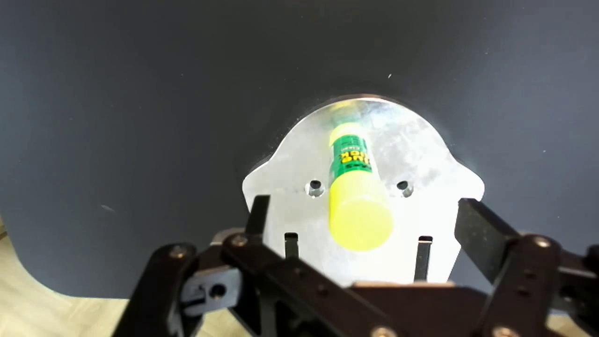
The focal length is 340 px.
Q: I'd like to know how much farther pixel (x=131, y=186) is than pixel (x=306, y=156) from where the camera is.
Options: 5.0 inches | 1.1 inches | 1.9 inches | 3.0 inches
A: 1.9 inches
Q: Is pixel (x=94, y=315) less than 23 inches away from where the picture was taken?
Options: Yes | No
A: No
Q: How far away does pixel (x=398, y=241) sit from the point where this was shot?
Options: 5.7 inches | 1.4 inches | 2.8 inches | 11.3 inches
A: 11.3 inches
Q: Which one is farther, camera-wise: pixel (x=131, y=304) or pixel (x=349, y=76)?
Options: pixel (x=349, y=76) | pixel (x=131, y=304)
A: pixel (x=349, y=76)
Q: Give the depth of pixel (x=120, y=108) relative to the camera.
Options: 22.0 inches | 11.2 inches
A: 11.2 inches
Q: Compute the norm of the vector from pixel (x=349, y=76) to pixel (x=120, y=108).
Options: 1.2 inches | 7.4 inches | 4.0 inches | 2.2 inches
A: 7.4 inches
